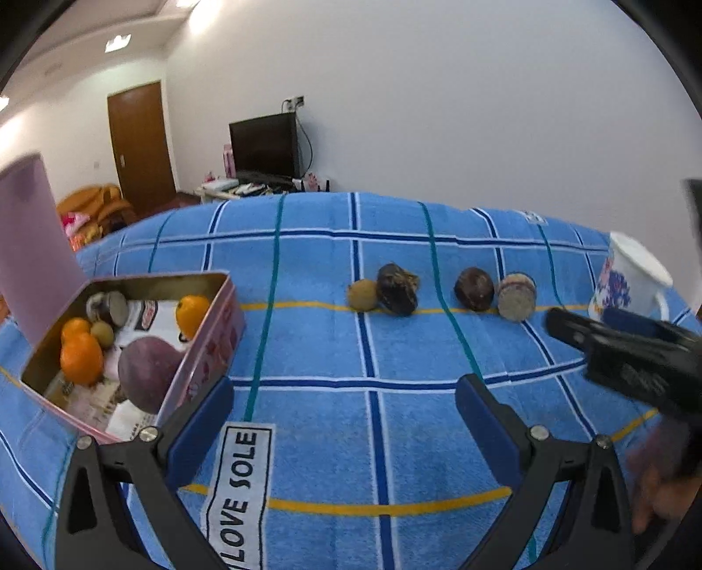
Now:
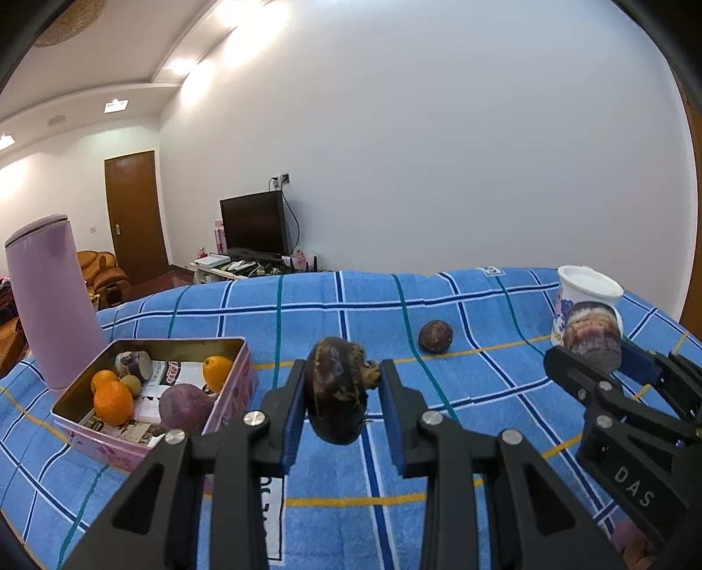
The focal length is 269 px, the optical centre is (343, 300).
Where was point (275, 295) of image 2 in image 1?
[273, 218]
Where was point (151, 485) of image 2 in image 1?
on the gripper
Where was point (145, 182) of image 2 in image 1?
[151, 112]
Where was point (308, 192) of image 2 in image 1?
[324, 115]
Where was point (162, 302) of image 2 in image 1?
[145, 231]
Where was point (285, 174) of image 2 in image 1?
[300, 97]
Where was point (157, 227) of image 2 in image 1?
[164, 155]
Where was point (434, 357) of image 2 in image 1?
[466, 312]
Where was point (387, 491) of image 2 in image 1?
[399, 497]
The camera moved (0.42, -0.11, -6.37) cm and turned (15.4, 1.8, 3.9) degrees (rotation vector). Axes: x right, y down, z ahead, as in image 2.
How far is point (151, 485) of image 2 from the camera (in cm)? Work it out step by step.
Same point in image 1: it moves with the camera, so can't triangulate
Estimated depth ≈ 4.6 cm
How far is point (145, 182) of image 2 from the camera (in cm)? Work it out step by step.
Same point in image 1: (151, 112)
Lens distortion: too large to triangulate
Estimated depth ≈ 305.5 cm
